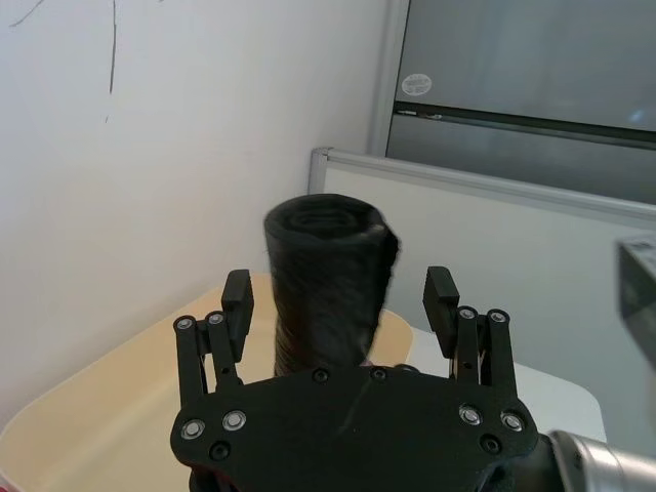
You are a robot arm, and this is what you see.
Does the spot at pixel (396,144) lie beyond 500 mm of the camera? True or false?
true
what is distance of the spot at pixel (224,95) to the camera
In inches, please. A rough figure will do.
around 20 in
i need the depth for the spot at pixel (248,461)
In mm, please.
around 105 mm
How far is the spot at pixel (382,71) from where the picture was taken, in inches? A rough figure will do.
around 39 in
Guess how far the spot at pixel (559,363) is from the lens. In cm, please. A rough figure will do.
around 71 cm
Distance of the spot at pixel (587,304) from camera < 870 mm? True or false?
true
